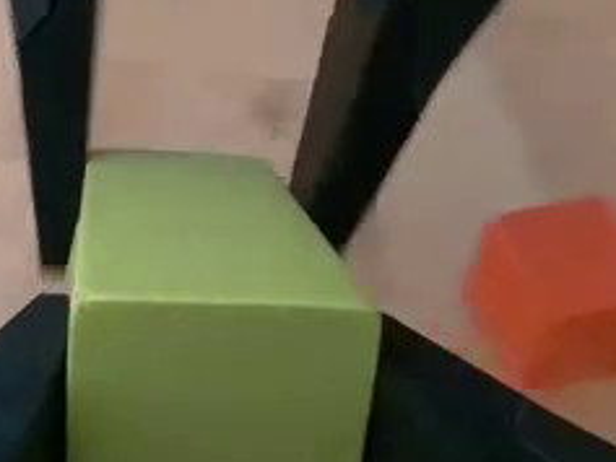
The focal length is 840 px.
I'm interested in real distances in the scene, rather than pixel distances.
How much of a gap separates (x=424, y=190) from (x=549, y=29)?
0.094 meters

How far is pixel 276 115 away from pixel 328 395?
0.637ft

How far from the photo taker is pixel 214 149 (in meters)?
0.258

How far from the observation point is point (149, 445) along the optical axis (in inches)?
3.22

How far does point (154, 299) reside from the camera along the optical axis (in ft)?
0.256

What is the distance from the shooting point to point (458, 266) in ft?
0.778

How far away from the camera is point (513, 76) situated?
293mm

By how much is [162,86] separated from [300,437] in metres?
0.207

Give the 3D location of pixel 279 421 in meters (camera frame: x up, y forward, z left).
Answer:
(-0.019, 0.084, 0.003)

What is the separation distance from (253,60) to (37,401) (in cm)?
22.6

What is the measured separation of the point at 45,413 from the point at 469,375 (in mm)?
41

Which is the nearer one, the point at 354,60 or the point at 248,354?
the point at 248,354

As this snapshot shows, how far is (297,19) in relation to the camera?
306mm

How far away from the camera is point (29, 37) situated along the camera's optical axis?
0.387 ft

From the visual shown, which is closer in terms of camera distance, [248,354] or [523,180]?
[248,354]

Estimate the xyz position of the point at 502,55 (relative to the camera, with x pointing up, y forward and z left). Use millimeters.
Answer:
(59, 300, -63)

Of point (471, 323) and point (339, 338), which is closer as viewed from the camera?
point (339, 338)

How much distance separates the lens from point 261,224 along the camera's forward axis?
0.104m

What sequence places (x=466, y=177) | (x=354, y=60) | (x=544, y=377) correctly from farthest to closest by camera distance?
(x=466, y=177) > (x=544, y=377) > (x=354, y=60)

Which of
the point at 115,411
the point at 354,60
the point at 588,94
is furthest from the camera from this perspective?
the point at 588,94

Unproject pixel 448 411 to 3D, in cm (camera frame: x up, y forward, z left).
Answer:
(-1.5, 7.7, -1.1)

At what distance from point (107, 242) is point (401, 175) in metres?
0.174

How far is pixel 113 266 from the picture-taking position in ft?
0.277
